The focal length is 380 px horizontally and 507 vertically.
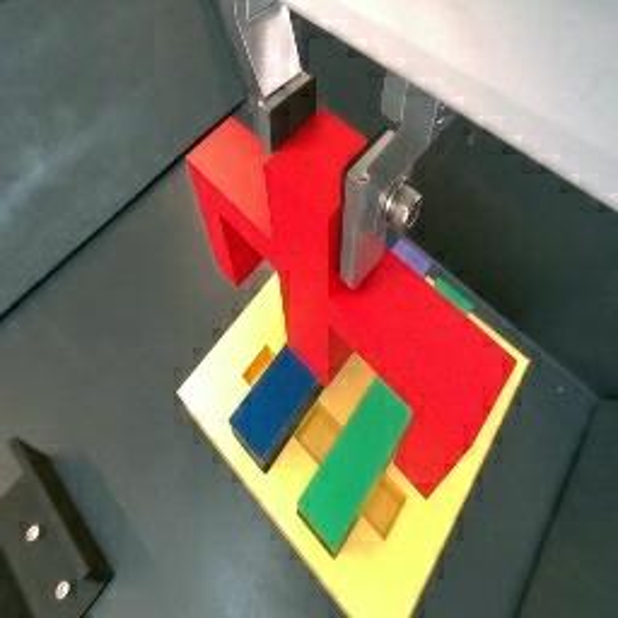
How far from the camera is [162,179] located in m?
0.512

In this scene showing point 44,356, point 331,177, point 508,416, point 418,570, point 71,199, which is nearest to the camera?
point 331,177

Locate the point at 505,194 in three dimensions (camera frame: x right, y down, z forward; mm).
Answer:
(191, -81, 351)

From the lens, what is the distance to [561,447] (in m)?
0.370

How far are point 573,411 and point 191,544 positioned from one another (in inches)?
15.37

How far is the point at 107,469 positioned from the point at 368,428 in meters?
0.256

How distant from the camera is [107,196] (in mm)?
477

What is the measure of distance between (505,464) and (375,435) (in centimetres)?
16.2

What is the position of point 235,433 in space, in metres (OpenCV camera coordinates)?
(-0.054, 0.076, 0.307)

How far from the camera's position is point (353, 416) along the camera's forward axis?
0.300 m

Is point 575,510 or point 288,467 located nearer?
point 288,467

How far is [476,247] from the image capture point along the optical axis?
1.335 feet

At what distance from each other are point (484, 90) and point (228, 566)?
13.71 inches

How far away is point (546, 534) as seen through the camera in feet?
1.117

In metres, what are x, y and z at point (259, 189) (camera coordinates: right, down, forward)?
(-0.019, -0.039, 0.166)

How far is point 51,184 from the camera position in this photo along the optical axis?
446mm

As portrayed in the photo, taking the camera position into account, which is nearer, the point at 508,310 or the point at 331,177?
the point at 331,177

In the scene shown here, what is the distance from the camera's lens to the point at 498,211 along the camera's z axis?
365 mm

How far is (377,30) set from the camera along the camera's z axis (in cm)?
7.2

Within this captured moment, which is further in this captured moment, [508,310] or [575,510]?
[508,310]

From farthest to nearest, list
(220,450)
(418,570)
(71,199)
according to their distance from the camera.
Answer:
(71,199) > (220,450) > (418,570)

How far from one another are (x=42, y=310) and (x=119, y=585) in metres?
0.253

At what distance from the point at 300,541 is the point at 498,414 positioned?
189mm
